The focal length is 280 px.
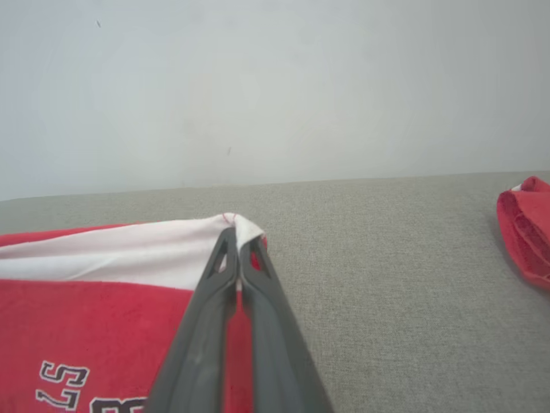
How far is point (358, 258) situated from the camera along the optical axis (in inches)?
9.26

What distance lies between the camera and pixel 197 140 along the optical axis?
0.511m

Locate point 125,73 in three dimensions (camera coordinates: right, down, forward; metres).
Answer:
(-0.255, -0.229, 0.452)

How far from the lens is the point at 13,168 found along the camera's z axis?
0.589 meters

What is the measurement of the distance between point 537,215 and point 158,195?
370mm

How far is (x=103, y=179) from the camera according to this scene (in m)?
0.580

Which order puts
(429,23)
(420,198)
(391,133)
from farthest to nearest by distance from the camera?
1. (391,133)
2. (429,23)
3. (420,198)

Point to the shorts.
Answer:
[26,310]

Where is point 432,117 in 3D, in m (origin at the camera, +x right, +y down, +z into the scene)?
(0.242, -0.137, 0.453)

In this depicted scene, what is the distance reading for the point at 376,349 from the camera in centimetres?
17.4

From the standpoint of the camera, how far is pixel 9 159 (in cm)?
57.6

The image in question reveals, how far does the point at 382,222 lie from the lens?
0.897 ft

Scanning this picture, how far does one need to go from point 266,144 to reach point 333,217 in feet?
0.850

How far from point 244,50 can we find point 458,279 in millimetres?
399

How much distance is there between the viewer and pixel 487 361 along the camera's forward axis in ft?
0.545

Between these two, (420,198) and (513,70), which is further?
(513,70)

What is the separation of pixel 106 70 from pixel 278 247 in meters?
0.448

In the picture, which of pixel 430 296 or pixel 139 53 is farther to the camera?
pixel 139 53
